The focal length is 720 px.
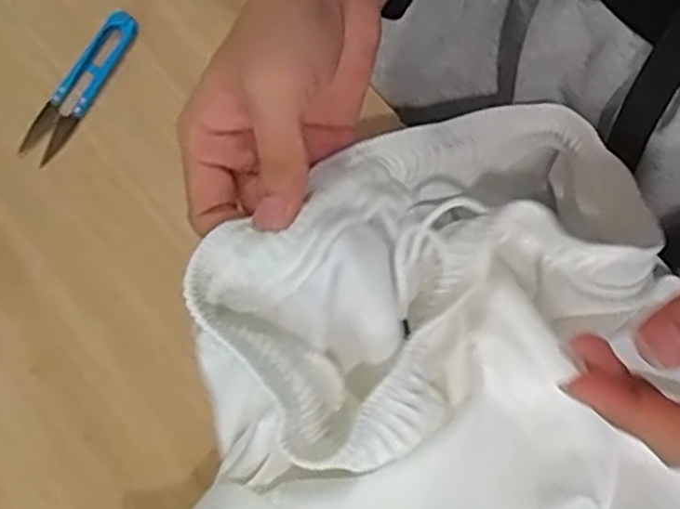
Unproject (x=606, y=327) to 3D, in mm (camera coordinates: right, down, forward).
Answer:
(167, 46, 430)

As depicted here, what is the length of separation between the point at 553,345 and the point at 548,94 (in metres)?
0.169

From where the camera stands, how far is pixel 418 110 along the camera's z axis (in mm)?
533

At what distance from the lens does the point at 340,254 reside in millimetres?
333

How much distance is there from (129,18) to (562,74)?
1.035 ft

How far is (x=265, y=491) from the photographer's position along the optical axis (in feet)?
1.365

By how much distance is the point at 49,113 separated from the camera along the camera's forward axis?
21.56 inches

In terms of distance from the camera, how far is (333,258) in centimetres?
33.3

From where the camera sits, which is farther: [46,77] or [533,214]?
[46,77]

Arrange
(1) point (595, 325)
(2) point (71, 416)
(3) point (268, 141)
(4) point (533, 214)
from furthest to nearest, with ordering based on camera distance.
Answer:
(2) point (71, 416) → (1) point (595, 325) → (4) point (533, 214) → (3) point (268, 141)

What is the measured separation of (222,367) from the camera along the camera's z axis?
1.252 feet

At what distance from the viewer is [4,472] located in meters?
0.507

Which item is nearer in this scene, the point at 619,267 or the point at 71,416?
the point at 619,267

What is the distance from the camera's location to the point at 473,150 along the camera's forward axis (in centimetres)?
44.2

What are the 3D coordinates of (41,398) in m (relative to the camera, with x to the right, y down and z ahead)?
(-0.187, 0.091, 0.511)

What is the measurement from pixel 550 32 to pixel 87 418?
383 mm

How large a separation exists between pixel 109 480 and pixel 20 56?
31.0cm

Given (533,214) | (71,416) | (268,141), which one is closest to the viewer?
(268,141)

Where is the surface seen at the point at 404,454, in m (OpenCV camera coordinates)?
(0.034, 0.098, 0.358)

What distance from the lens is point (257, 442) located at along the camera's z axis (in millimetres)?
416

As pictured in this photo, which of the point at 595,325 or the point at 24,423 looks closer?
the point at 595,325

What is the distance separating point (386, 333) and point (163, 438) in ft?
0.656

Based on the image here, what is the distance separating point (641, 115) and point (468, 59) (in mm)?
157
